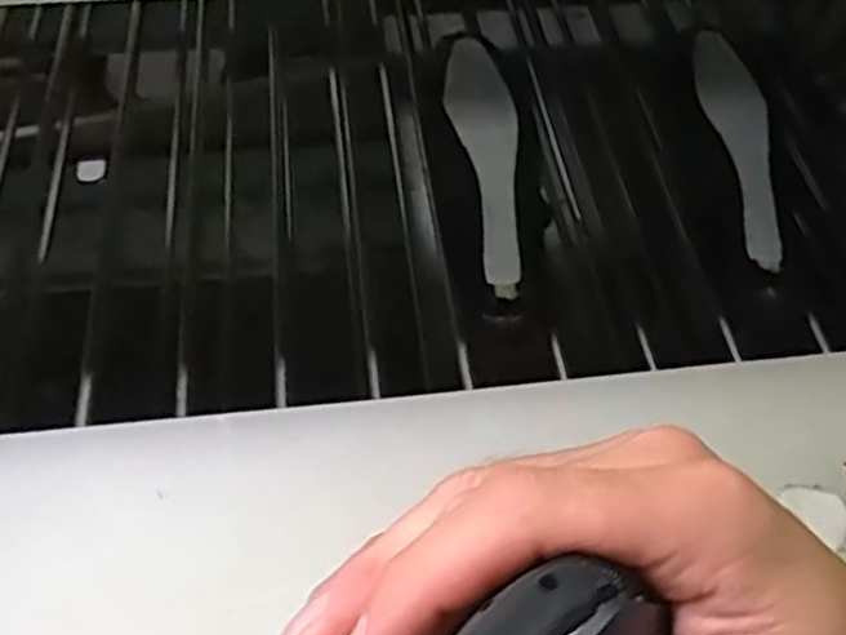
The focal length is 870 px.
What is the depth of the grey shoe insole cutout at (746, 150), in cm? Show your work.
Edges: (702, 31), (779, 271)
Actual span ≈ 19.2 cm
Apparent span = √((779 − 702)² + (271 − 31)²) = 252 px
Depth = focal length × actual span ÷ apparent span = 870 × 19.2 ÷ 252 = 66.3 cm
